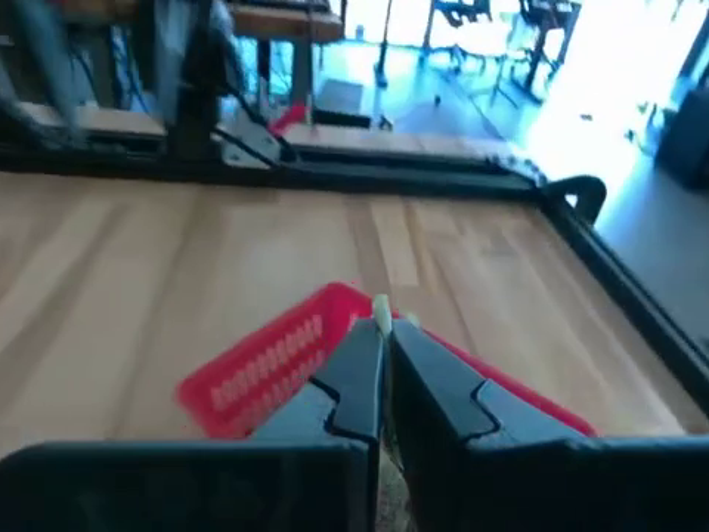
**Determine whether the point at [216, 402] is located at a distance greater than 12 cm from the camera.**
Yes.

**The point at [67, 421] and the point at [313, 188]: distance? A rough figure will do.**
31 cm.

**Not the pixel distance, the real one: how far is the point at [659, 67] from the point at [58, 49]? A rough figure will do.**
453 cm.

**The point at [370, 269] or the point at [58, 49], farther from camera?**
The point at [370, 269].

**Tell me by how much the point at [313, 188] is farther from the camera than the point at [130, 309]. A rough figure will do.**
17 cm.

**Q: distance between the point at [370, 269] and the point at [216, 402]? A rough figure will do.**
19 cm.

